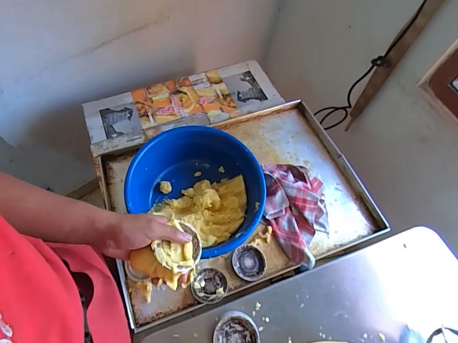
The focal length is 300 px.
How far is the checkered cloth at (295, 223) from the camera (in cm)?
71.6
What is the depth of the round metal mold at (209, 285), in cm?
63.2
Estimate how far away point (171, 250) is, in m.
0.444
